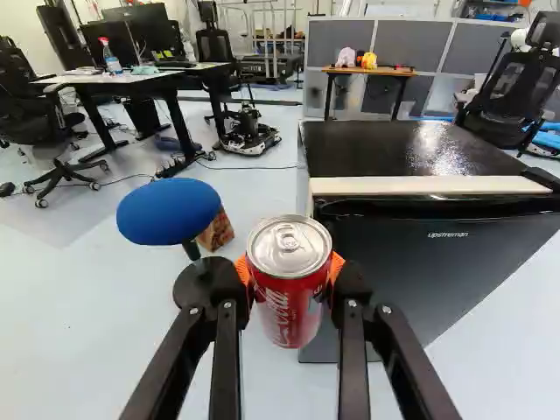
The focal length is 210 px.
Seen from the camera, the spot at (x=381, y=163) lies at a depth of 43 centimeters.
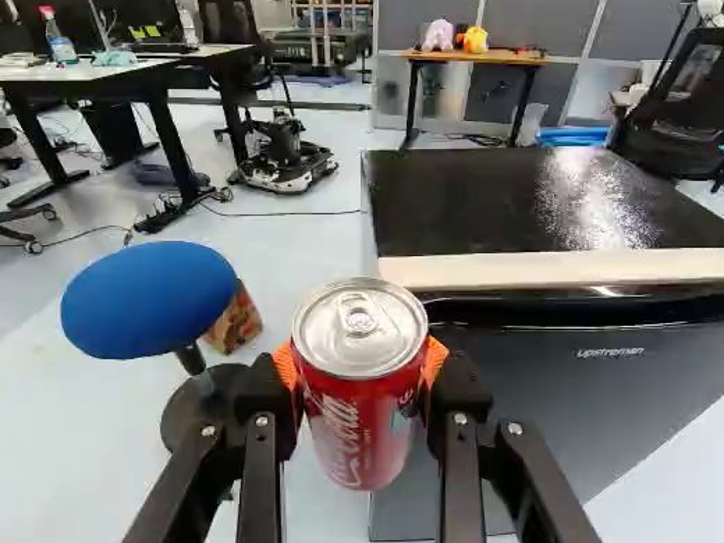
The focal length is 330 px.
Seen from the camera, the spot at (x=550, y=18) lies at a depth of 255 centimeters.
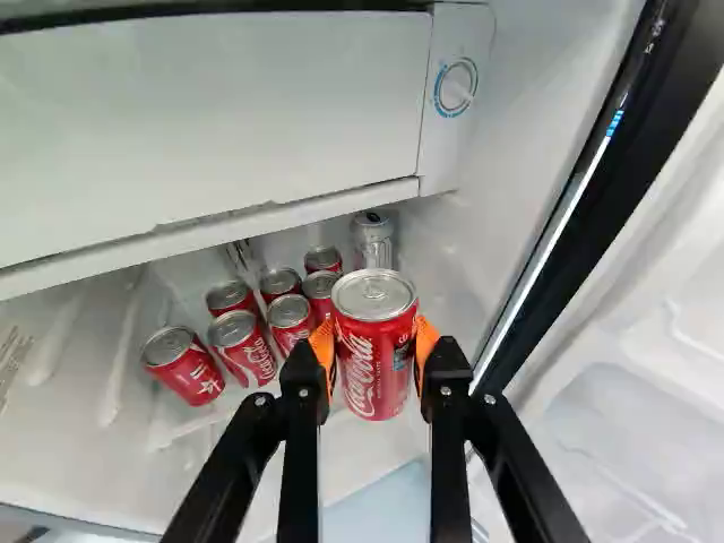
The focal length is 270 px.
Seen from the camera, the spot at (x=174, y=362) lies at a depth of 28 centimeters.
